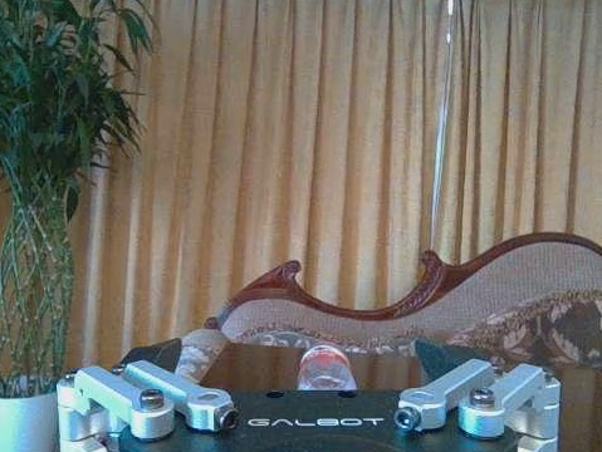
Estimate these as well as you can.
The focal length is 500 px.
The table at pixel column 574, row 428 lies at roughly 0.58 m from the camera.
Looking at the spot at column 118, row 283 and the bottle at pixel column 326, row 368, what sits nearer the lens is the bottle at pixel column 326, row 368.
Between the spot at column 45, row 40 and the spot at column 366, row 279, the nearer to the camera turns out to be the spot at column 45, row 40.
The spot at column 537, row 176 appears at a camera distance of 2.62 m.
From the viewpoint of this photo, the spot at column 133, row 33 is 2.12 m away.
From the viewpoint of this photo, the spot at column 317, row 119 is 2.58 m away.
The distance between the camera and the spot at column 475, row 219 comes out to 2.60 m.
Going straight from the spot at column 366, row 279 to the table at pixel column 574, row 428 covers 2.00 m.
